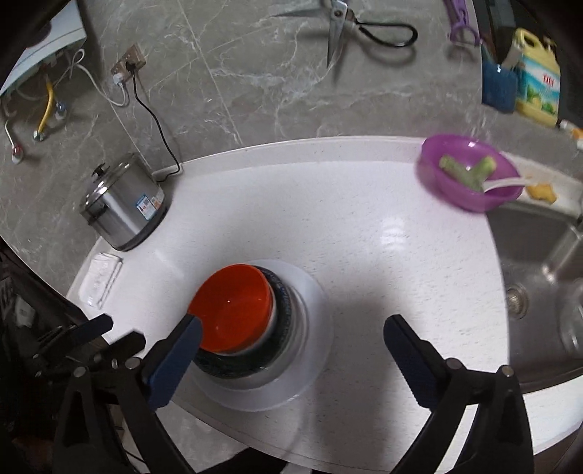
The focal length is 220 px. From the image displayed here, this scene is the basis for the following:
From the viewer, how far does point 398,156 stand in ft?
1.404

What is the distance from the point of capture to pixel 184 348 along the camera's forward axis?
8.7 cm

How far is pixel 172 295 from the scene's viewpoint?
38.2 cm

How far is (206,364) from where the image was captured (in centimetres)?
22.2

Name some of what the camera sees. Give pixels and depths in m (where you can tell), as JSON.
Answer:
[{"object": "orange bowl", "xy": [233, 306], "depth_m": 0.269}, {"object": "dark bowl", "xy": [280, 328], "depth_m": 0.220}, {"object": "steel sink", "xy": [547, 276]}, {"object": "plate", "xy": [313, 321], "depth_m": 0.278}]

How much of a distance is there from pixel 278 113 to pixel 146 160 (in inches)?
23.23

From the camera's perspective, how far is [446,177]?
10.69 inches

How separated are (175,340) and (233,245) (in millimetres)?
343

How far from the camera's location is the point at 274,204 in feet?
1.505

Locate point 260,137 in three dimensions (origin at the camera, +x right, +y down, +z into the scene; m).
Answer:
(-0.080, -0.292, 0.513)

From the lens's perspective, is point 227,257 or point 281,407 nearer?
point 281,407

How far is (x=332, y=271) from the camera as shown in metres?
0.323

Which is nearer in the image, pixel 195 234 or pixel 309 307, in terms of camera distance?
pixel 309 307

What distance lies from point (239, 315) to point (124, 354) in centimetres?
15.6

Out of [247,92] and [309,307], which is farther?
[247,92]

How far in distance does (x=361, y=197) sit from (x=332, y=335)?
267mm

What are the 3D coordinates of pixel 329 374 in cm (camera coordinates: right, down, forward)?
(4.6, 14.7, 23.6)

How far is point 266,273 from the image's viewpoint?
0.869 feet
